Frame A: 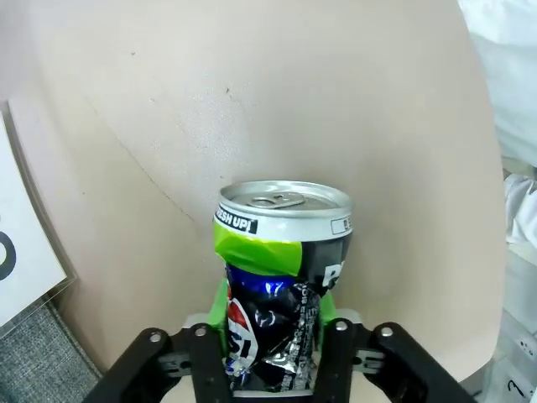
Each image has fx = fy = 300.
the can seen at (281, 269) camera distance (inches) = 3.8
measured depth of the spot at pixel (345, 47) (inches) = 5.1
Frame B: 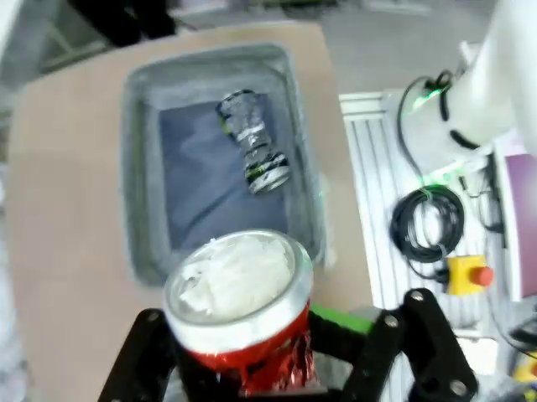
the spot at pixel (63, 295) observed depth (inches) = 15.1
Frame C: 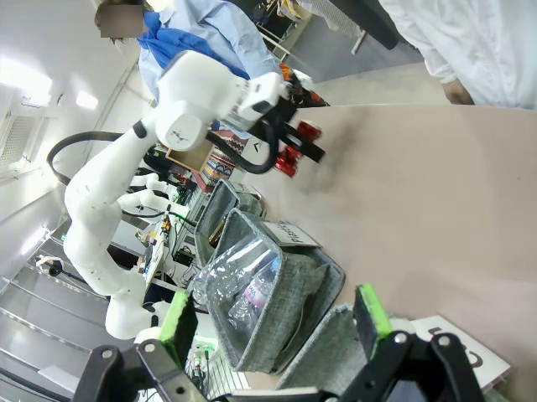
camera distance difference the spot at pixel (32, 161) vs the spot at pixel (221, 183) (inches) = 69.1
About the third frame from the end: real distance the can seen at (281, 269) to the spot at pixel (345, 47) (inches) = 4.3
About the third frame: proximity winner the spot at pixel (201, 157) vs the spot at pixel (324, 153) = spot at pixel (324, 153)
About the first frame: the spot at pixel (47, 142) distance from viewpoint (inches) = 5.3
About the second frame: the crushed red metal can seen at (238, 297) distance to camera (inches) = 3.5
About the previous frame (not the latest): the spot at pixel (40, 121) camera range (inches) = 16.6
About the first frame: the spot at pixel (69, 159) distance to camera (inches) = 5.5
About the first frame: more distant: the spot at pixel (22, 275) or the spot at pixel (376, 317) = spot at pixel (376, 317)
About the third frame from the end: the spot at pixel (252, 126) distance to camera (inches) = 5.5
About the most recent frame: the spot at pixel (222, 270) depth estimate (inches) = 26.5
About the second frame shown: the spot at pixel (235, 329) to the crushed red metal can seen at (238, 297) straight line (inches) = 0.5
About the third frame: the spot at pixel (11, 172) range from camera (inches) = 91.9
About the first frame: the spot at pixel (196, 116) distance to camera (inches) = 5.4
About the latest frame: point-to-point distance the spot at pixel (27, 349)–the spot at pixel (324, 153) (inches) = 117.8
